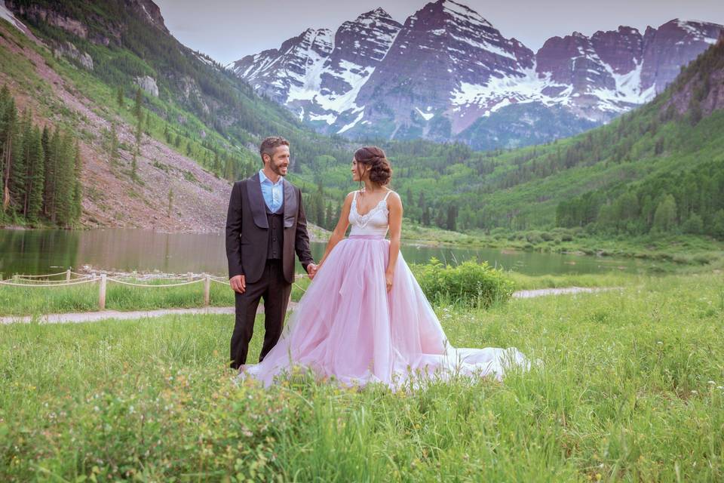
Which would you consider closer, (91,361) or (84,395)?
(84,395)

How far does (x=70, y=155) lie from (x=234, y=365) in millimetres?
76211

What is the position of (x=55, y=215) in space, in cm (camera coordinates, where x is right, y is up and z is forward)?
(-4167, 354, 6384)

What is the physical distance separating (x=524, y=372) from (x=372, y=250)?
6.66 ft

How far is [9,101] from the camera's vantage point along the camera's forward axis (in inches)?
2682

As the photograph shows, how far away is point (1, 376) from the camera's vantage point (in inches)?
155

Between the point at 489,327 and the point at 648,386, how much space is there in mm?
2997

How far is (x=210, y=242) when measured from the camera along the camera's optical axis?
217 feet

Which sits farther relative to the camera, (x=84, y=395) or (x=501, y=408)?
(x=501, y=408)

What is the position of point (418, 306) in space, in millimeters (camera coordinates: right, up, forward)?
(640, -743, 5352)

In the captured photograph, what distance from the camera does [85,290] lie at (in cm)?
1366

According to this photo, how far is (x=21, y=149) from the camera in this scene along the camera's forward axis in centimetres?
6219

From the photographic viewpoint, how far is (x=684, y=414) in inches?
134

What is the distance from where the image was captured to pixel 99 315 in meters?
11.4

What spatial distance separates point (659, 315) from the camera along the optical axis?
25.8 feet

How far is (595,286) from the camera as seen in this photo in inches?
901

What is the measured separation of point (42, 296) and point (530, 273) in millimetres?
35817

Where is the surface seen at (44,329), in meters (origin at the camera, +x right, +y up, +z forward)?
(-5.00, -1.38, 7.39)

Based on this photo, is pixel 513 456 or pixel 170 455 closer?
pixel 170 455

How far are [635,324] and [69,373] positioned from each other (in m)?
7.80

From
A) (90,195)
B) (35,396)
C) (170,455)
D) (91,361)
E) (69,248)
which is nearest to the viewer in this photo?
(170,455)

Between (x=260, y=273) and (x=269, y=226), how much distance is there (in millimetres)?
539

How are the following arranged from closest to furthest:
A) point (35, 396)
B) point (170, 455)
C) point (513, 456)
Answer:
point (170, 455) → point (513, 456) → point (35, 396)
